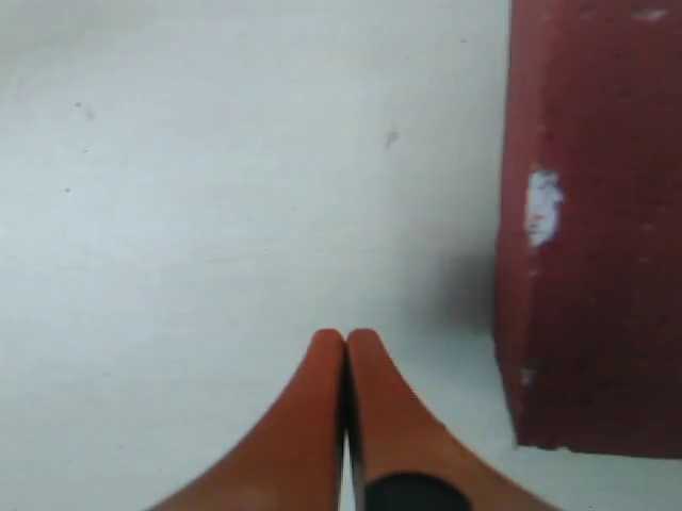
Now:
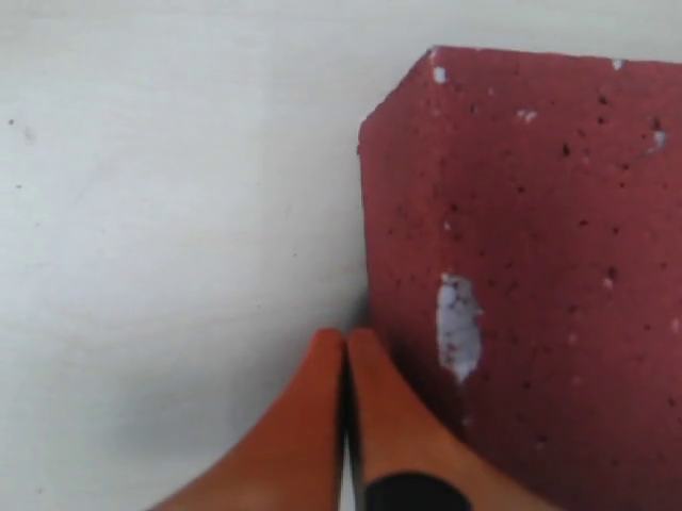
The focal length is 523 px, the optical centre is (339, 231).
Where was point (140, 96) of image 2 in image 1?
[167, 81]
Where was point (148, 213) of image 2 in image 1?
[176, 171]
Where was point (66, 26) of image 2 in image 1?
[114, 30]
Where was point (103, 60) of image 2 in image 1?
[140, 54]
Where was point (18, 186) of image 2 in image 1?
[84, 151]
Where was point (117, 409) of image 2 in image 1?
[157, 321]
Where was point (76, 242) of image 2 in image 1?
[124, 193]
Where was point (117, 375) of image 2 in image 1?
[156, 295]
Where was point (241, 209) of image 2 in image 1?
[247, 168]
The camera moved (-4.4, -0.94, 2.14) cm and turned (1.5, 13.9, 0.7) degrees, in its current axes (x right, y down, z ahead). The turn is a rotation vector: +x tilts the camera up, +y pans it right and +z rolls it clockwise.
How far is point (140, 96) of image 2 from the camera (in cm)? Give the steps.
Same point in image 1: (167, 81)
Lens distortion: small
Corrected for the turn = (167, 81) rotated by (-1.5, -13.9, -0.7) degrees = (11, 82)
Shift in x = 11 - 140 = -129 px
Pixels from centre = 11 - 339 = -328 px
Depth = (focal length * move right - pixels from centre * move ahead) / shift = (523 * (-4.4) - (-328) * 2.14) / (-129) = (-2301.2 - (-701.92)) / (-129) = -1599.28 / (-129) = 12.4 cm
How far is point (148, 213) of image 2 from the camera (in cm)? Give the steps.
Same point in image 1: (176, 171)
Lens distortion: small
Corrected for the turn = (176, 171) rotated by (-1.5, -13.9, -0.7) degrees = (22, 182)
Shift in x = 22 - 148 = -126 px
Pixels from centre = 22 - 339 = -317 px
Depth = (focal length * move right - pixels from centre * move ahead) / shift = (523 * (-4.4) - (-317) * 2.14) / (-126) = (-2301.2 - (-678.38)) / (-126) = -1622.82 / (-126) = 12.9 cm
